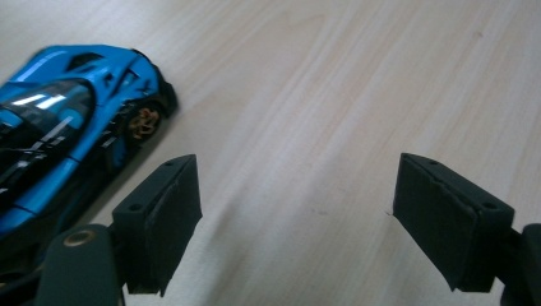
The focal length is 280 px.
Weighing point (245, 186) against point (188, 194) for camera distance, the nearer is point (188, 194).
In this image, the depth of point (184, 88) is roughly 6.1 inches.
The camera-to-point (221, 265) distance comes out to 4.6 inches.
